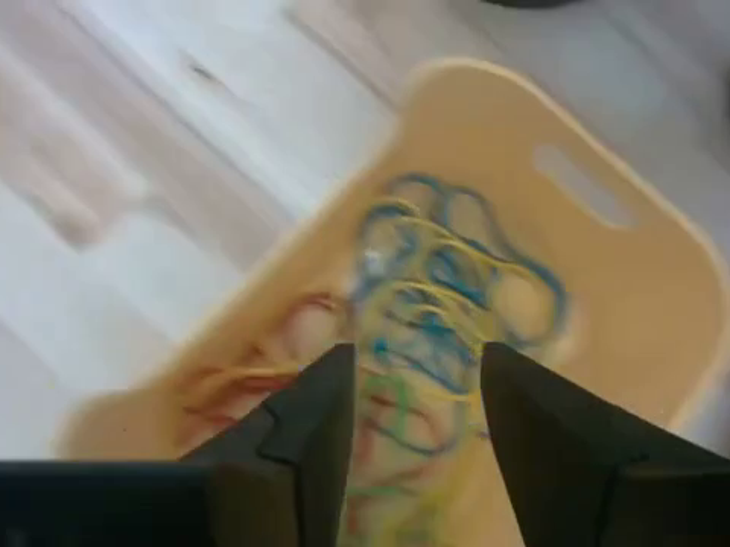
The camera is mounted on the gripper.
The shallow yellow-orange plastic bin near 642,335 sits fourteen centimetres from the gripper's fingertips.
